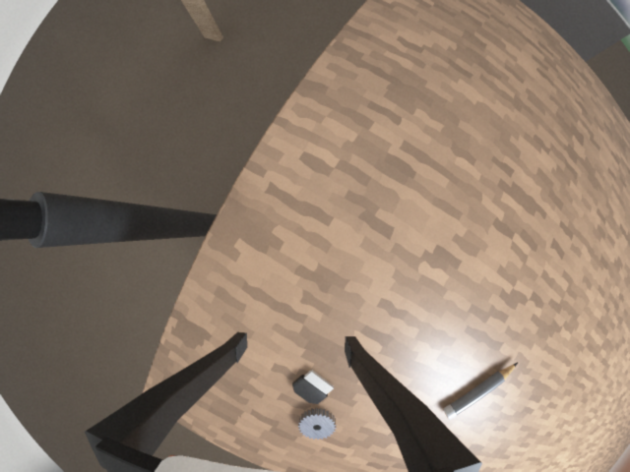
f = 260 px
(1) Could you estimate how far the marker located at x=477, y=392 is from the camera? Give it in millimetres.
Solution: 242 mm
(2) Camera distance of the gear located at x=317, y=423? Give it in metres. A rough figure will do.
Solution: 0.25 m
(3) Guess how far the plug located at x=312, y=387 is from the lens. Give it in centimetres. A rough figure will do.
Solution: 25 cm
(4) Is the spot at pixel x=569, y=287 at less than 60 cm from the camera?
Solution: yes
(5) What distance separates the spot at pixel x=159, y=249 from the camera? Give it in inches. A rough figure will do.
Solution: 46 in
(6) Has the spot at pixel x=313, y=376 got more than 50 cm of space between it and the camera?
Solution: no
